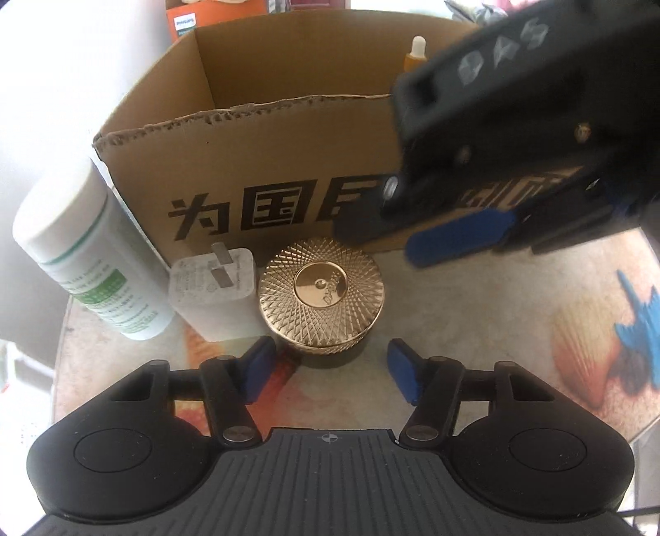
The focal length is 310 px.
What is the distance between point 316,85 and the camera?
11.45 inches

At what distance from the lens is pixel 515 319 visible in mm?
177

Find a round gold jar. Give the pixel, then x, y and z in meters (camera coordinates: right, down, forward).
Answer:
(321, 295), at (-0.004, 0.010, 0.137)

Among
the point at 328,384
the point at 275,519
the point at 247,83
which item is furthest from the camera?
the point at 247,83

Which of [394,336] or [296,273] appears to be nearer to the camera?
[296,273]

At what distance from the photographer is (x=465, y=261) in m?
0.20

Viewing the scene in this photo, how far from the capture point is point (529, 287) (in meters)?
0.19

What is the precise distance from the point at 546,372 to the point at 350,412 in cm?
12.9

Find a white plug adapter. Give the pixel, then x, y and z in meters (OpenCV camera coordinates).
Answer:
(214,293), at (-0.054, 0.010, 0.134)

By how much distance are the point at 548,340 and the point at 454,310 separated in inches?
2.93

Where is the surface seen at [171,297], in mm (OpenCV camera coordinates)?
(-77, 13, 134)

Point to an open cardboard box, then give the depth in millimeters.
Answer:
[263, 165], 127 millimeters

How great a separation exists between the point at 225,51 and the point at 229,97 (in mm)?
56

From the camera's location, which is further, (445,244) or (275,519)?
(445,244)

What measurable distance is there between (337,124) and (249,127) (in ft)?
0.12

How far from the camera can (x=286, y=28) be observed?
0.23 meters

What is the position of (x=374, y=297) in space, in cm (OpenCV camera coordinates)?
(1.9, 1.2, 13.8)

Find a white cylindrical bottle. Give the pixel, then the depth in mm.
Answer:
(88, 264), 104 mm

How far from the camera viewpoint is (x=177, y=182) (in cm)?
12.5

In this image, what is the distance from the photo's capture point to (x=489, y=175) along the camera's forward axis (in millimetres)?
70

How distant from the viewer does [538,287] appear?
0.19 metres

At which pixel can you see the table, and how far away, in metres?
(474, 322), 0.178 metres
